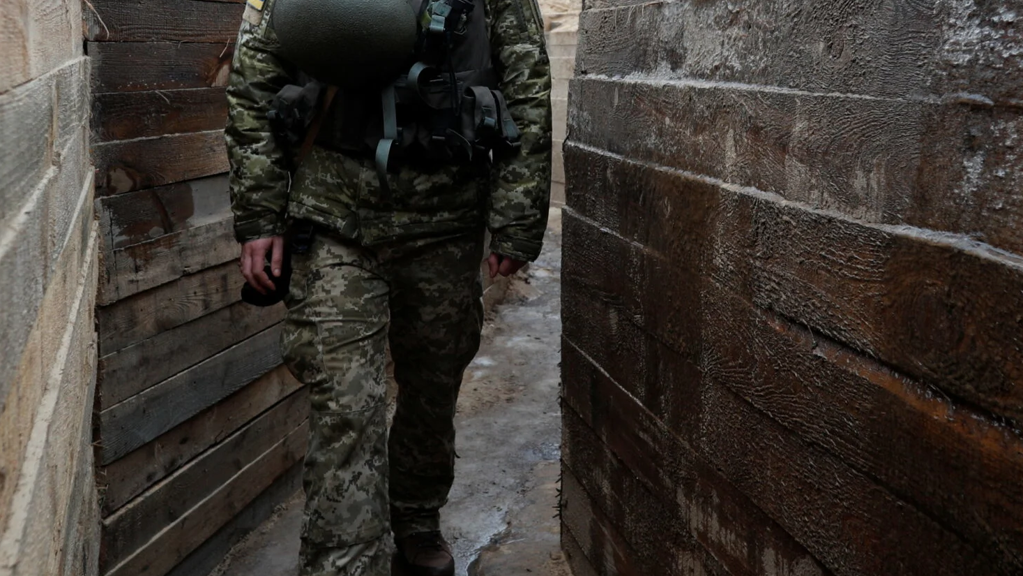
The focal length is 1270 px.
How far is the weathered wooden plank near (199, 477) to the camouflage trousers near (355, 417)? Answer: 0.52 m
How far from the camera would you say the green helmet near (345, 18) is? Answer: 2.20 m
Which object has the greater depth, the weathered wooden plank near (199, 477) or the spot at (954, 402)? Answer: the weathered wooden plank near (199, 477)
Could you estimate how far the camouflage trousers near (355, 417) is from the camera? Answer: 2.29 m
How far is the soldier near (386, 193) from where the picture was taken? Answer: 2.37 m
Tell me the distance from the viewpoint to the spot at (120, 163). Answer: 2.37 m
